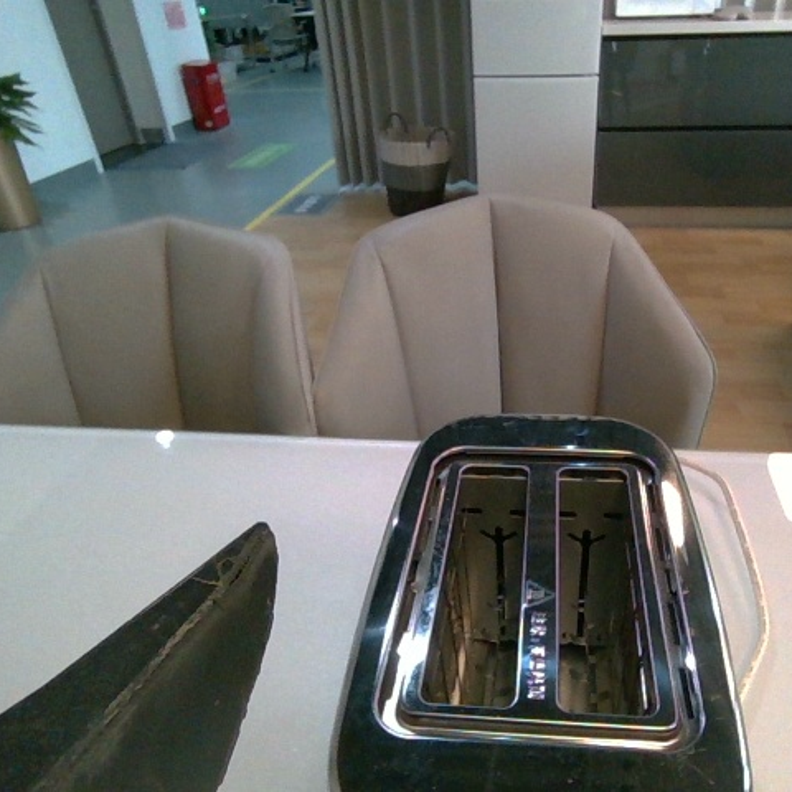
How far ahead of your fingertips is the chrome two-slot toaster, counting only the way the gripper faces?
About 10.4 cm, forward only.
